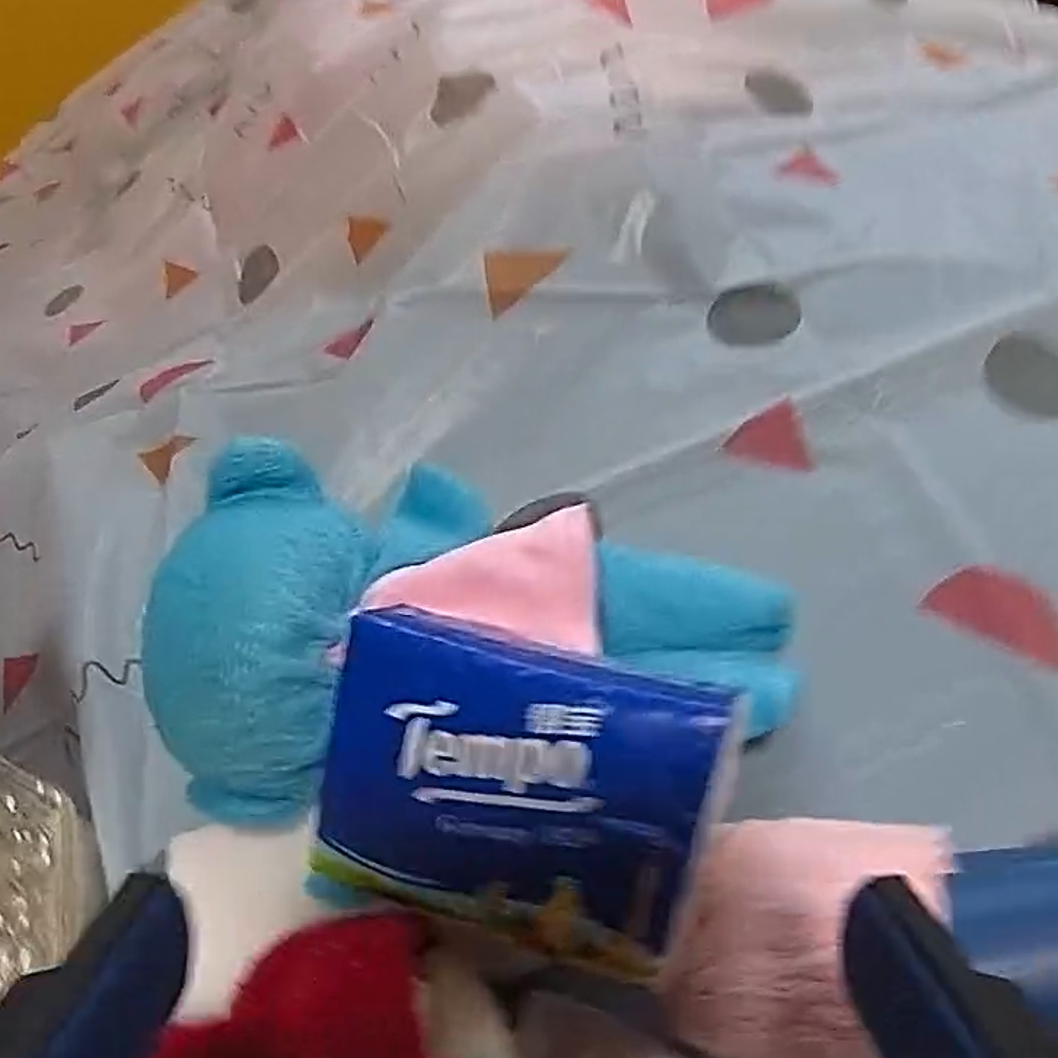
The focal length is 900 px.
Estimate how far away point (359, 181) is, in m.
0.357
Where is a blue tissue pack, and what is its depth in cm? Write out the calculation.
Location: (537, 794)
Edges: (483, 926), (553, 650)
Span in the image = sqrt((553 - 483)^2 + (926 - 650)^2) = 285 px
True span: about 5.2 cm
Depth = focal length * true span / span in the image = 900 * 5.2 / 285 = 16.4 cm
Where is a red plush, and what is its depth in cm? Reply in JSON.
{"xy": [327, 1038], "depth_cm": 14.8}
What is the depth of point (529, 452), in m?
0.270
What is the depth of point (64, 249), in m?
0.571
